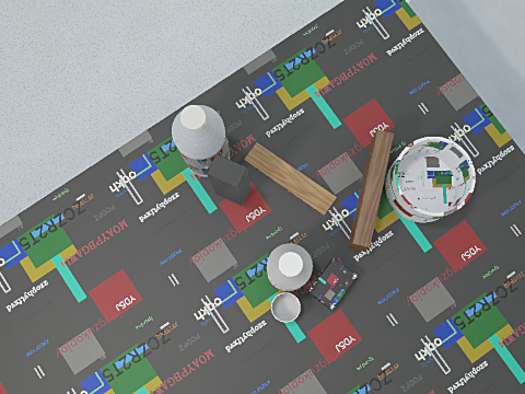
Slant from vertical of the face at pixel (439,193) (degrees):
90
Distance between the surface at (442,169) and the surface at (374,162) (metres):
0.124
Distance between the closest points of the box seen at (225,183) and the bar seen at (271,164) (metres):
0.029
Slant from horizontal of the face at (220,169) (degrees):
0
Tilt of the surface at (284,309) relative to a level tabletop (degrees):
0
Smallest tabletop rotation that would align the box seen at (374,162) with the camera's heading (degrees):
17
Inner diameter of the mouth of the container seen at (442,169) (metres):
0.102
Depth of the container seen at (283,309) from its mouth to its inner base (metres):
0.031
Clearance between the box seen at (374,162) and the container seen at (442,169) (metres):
0.008
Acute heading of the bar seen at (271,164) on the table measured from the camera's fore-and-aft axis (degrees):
51
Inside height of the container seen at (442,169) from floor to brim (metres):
0.077
